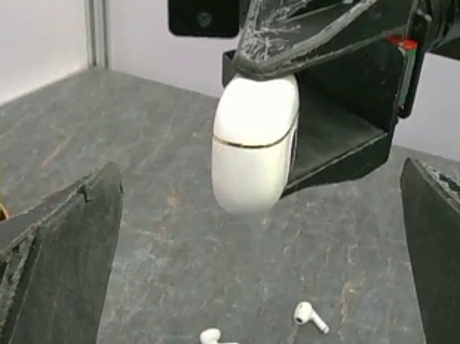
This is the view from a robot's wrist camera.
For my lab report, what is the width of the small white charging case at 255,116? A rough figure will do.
Close to 26 mm.
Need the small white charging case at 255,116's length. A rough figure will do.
Maybe 41 mm.
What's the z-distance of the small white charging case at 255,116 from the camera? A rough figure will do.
172 mm from the camera.
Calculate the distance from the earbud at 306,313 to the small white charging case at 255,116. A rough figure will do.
~352 mm
